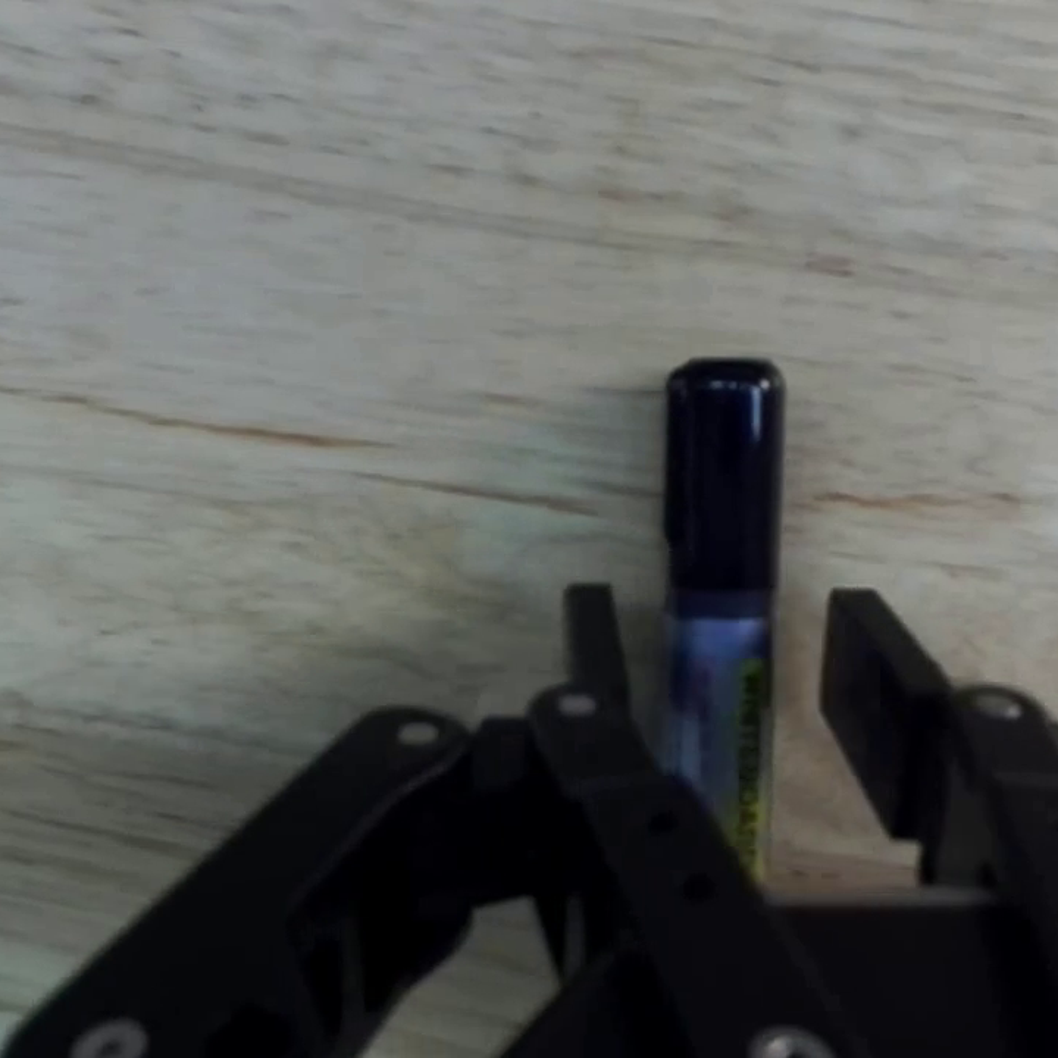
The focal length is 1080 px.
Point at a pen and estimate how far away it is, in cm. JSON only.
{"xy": [725, 601], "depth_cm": 16.2}
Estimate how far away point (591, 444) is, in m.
0.177
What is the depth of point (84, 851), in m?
0.183
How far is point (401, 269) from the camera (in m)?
0.174
